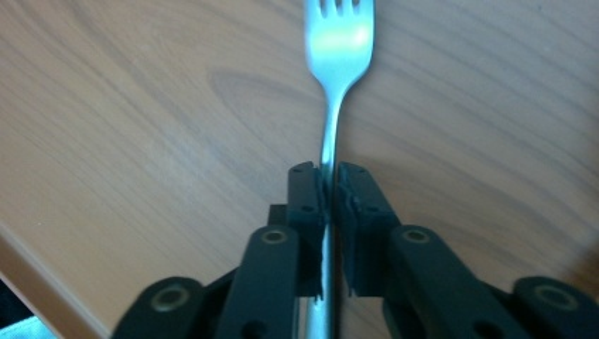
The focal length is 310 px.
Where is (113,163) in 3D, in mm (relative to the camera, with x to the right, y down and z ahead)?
(-90, -3, 148)

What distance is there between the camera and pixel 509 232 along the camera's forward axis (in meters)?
0.103

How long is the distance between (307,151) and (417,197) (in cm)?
4.4

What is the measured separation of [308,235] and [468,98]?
74mm

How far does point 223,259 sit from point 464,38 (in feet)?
0.413

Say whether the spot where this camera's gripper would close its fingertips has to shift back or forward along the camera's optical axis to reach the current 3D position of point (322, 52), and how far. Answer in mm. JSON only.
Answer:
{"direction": "back", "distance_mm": 19}

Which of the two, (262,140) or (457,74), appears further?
(262,140)

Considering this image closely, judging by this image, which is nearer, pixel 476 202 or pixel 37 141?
pixel 476 202

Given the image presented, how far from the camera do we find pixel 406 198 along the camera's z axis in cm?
11.1

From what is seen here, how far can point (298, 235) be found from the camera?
70 mm

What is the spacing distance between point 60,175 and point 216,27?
0.114 m

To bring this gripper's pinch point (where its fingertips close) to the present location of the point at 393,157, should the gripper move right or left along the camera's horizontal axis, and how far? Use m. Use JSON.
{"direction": "right", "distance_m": 0.025}

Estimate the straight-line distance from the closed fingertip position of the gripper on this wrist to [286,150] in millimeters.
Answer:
22

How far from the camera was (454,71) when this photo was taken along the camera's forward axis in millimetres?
104

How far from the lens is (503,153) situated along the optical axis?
3.99 inches

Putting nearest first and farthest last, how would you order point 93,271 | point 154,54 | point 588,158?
point 588,158
point 154,54
point 93,271

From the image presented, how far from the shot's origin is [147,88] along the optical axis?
139 millimetres

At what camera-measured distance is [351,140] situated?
114mm

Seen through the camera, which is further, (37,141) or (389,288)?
(37,141)

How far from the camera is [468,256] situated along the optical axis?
0.351 ft

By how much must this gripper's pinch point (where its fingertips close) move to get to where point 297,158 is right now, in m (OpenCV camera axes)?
(-0.009, -0.011, 0.010)

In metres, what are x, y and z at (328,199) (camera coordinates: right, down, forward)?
(0.009, 0.010, 0.098)

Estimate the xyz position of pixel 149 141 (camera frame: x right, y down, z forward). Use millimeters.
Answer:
(-69, -13, 141)

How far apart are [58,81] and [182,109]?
0.075 meters

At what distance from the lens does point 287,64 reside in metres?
0.120

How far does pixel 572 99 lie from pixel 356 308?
9.6cm

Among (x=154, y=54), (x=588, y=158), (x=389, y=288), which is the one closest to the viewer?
(x=389, y=288)
